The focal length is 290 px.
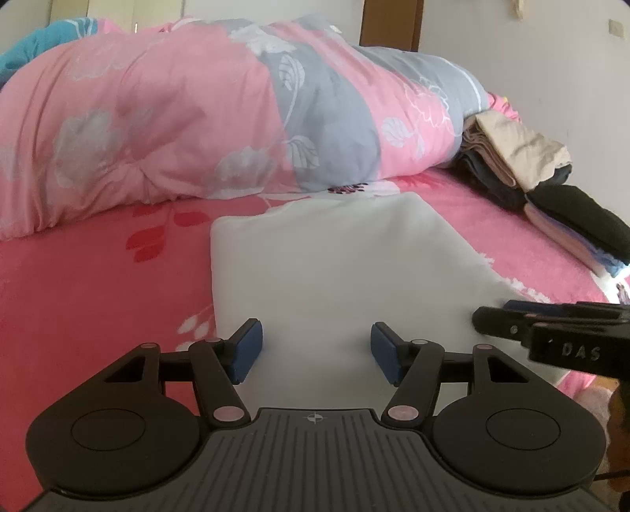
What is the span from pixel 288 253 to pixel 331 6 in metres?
2.822

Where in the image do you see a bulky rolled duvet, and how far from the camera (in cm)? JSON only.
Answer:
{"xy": [165, 118], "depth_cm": 27.4}

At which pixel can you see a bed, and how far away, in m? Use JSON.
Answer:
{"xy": [79, 299], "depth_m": 0.193}

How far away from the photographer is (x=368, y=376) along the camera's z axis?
5.42 inches

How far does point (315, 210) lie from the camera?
0.974 ft

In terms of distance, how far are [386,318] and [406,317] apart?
0.013 m

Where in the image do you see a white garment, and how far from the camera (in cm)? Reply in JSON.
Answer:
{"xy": [327, 268], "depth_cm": 22.1}

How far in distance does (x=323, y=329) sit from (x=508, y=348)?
126mm

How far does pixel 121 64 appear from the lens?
0.702 feet

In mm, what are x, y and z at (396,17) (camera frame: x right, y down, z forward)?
(634, -1913, 1680)

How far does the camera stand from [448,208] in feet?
1.442

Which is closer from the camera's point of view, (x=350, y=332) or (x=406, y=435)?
(x=406, y=435)

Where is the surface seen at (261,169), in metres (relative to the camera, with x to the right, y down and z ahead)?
(-0.072, -0.118, 0.370)

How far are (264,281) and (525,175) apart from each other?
20.05 inches

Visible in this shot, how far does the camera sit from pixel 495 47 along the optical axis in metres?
1.092

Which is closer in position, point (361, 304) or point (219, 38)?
point (361, 304)

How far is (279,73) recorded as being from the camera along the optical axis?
30.5 cm

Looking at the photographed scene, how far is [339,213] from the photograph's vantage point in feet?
0.959

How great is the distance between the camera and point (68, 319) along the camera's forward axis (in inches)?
6.79

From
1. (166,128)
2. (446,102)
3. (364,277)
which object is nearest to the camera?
(364,277)
